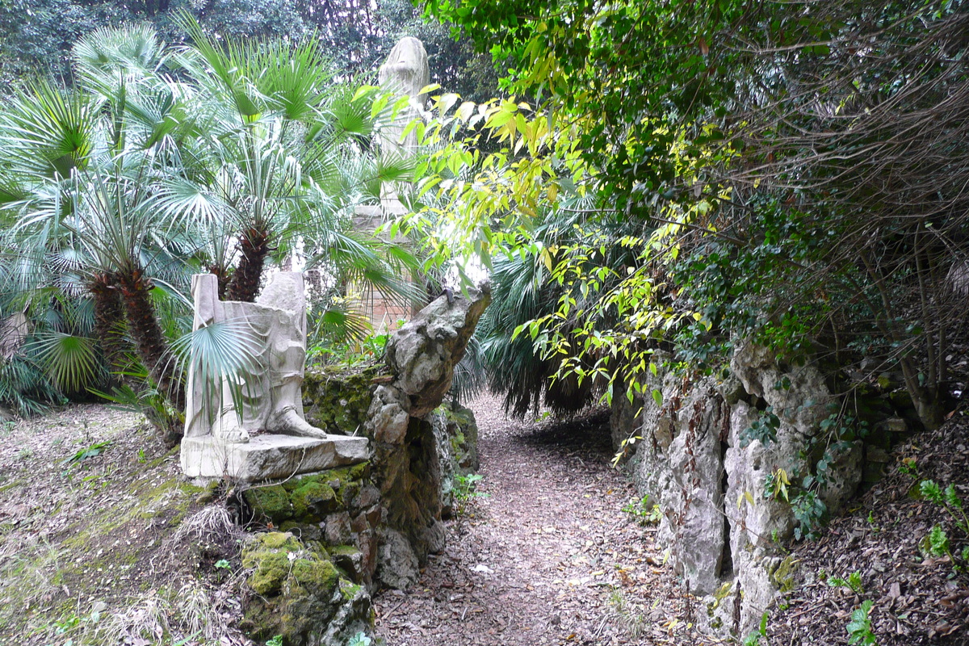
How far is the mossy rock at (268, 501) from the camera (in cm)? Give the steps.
Edges: (247, 503), (291, 503)
True span ≈ 30.2 cm
Span in the image = 291 − 247 = 44 px
Focal length ≈ 580 px
Distance from the camera = focal length × true span ÷ span in the image = 580 × 30.2 ÷ 44 = 398.1 cm
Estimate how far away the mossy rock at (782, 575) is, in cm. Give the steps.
Edges: (799, 561), (777, 587)
True span ≈ 20.2 cm
Span in the image = √((799 − 777)² + (587 − 561)²) = 34 px
Distance from the camera = focal length × true span ÷ span in the image = 580 × 20.2 ÷ 34 = 344.6 cm
